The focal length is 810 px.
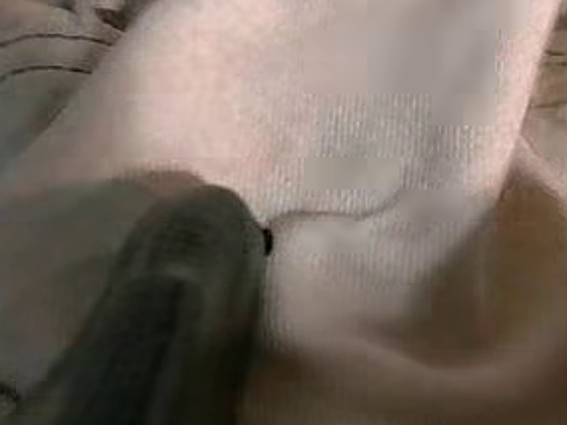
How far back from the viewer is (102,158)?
0.355 ft

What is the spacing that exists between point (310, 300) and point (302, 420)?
0.015 m

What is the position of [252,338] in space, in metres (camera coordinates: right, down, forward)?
(-0.003, 0.015, 0.096)

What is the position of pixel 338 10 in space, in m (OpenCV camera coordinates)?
(0.008, -0.029, 0.117)

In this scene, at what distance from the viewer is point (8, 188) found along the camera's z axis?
0.364ft

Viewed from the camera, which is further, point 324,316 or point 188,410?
point 324,316

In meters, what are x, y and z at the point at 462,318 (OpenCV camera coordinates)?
(0.022, 0.013, 0.100)

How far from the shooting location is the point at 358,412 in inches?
3.67

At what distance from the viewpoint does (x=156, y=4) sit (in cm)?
11.5

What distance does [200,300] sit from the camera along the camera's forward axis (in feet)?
0.253

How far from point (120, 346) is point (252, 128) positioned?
50 millimetres

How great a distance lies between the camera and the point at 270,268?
0.343 feet

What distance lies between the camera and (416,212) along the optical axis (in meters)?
0.104

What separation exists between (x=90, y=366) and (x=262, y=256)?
3.8 centimetres

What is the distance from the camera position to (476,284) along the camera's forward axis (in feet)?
0.330

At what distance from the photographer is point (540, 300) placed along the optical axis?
0.332 ft

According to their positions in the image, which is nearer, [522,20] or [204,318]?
[204,318]

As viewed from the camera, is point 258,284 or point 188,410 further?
point 258,284

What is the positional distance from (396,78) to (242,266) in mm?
38

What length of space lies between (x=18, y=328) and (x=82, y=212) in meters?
0.016
